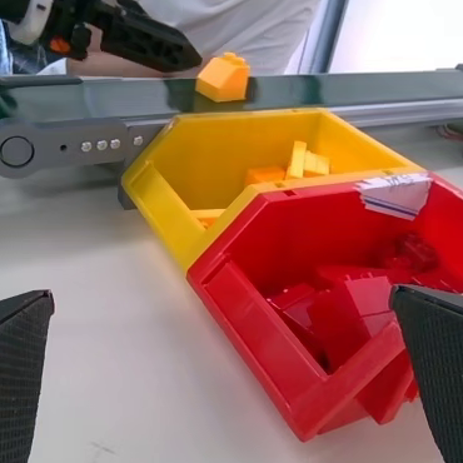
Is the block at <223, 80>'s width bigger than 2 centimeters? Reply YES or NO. YES.
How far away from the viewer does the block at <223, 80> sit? Approx. 16.3 inches.
